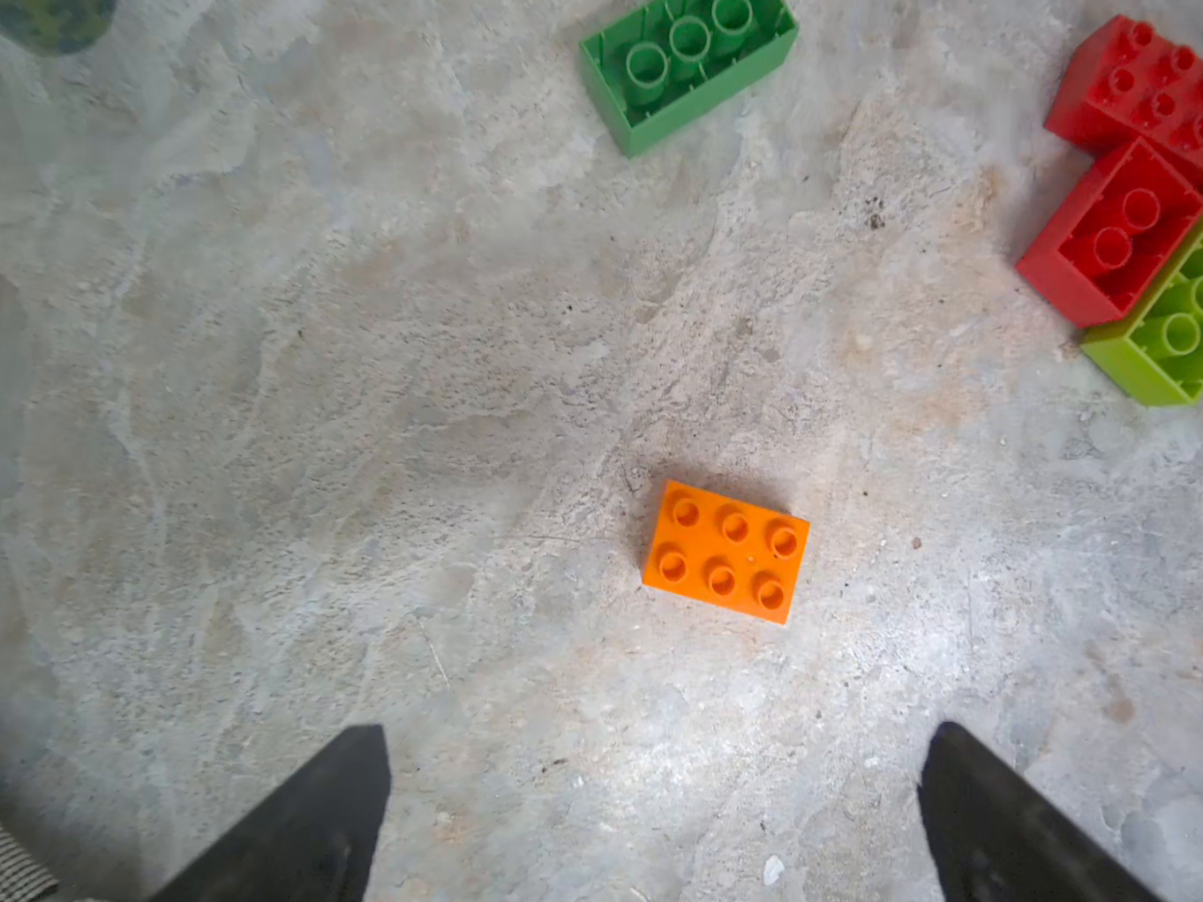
how big is the orange brick lengthwise
Report lengths in centimeters. Roughly is fine.
=> 5 centimeters
